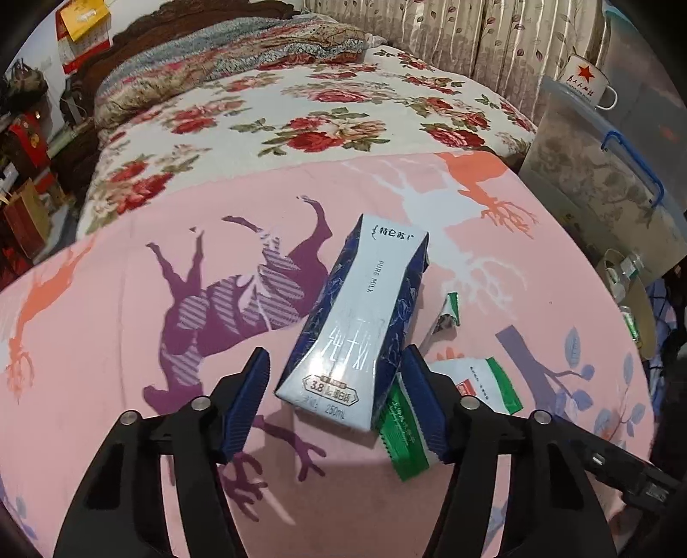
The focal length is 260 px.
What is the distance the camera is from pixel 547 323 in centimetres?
18.2

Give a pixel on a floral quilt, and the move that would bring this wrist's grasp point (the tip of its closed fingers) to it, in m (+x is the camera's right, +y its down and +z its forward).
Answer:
(301, 107), offset (-0.088, -0.484, 0.406)

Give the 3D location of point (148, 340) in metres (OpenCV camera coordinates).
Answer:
(-0.138, 0.038, 0.155)

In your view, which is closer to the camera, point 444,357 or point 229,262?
point 444,357

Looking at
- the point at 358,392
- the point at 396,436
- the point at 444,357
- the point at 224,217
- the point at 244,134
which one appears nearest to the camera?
the point at 358,392

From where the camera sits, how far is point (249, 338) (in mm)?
164

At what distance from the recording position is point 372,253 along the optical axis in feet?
0.47

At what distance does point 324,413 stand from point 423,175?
290 mm

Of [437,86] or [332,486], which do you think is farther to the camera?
[437,86]

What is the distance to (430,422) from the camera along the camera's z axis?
0.08m

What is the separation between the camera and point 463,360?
0.510 feet

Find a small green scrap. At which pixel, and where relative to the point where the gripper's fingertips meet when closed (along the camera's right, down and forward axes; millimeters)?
[449, 311], offset (72, -20, 26)

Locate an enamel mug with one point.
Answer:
(586, 83)

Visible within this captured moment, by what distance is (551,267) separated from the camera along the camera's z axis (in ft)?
0.72

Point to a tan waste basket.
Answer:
[631, 296]

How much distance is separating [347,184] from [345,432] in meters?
0.23

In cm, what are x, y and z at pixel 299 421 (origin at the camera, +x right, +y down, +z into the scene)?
(-2.1, 7.6, 13.8)

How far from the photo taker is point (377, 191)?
261mm

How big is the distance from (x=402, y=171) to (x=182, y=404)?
32.0 centimetres

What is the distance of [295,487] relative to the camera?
116 millimetres

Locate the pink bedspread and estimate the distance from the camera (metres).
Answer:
[129,326], 0.158 metres
